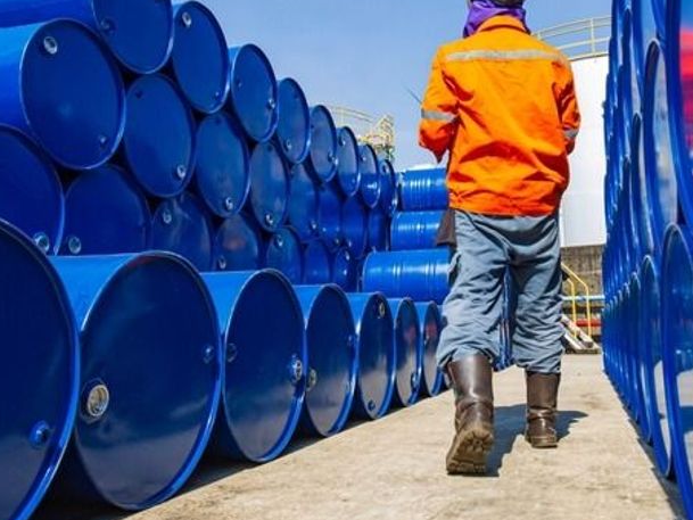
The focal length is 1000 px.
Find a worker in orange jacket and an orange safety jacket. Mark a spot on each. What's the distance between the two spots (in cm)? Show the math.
Worker in orange jacket: at (502, 204), depth ≈ 335.6 cm
Orange safety jacket: at (501, 120), depth ≈ 336.0 cm
Gap across the image ≈ 28.4 cm
Depth gap = 336.0 - 335.6 = 0.4 cm
Distance = sqrt(gap across the image^2 + depth gap^2) = sqrt(28.4^2 + 0.4^2) = 28.4 cm
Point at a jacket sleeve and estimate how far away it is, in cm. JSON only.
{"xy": [438, 113], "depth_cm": 348.5}
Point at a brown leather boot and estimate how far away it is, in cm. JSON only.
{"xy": [471, 414], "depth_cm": 308.3}
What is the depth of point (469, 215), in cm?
339.9
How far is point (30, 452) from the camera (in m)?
2.450
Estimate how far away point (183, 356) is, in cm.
302.3
